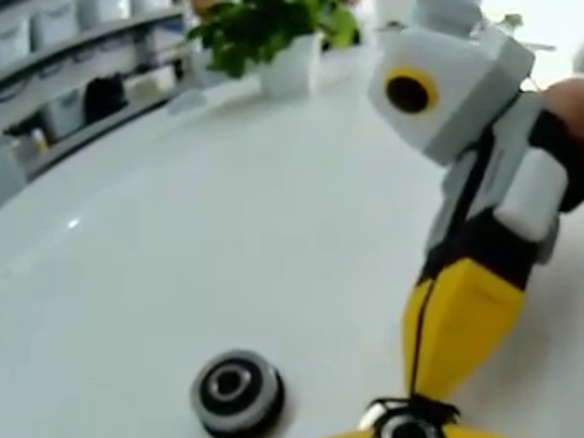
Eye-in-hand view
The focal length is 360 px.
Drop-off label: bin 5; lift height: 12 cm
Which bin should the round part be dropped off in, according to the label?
The round part should be dropped off in bin 5.
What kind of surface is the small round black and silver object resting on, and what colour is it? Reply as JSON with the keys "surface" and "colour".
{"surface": "table", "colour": "white"}
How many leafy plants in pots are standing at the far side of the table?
There is one leafy potted plant at the far side of the table.
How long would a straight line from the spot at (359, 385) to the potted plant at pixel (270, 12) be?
approx. 0.701 metres
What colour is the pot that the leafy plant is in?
White
